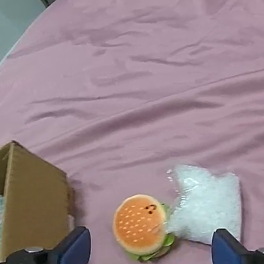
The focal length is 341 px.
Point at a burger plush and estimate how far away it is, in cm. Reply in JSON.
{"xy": [142, 227], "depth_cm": 27.9}
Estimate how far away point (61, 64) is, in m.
0.538
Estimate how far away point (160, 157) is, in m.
0.347
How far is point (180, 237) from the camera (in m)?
0.275
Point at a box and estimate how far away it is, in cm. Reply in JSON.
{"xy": [31, 208], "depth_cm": 28.6}
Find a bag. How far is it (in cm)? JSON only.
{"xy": [208, 206], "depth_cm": 26.3}
